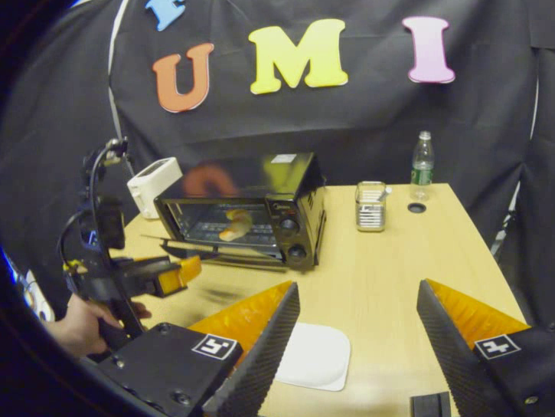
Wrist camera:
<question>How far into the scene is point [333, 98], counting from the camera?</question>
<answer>Approx. 75.0 cm.</answer>
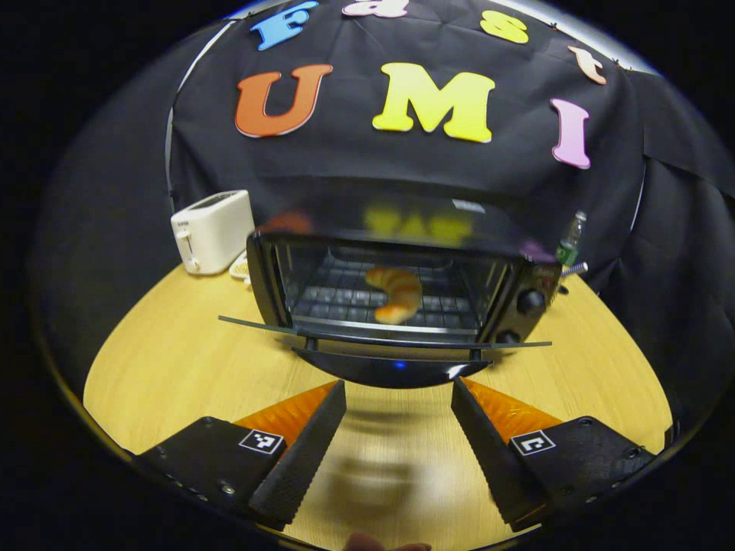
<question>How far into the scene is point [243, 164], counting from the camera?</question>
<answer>Approx. 59.0 cm.</answer>
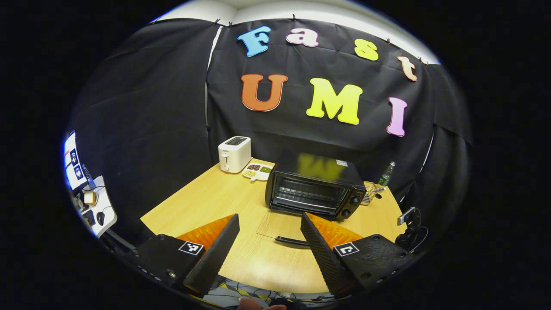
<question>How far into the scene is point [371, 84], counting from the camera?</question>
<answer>Approx. 57.4 cm.</answer>
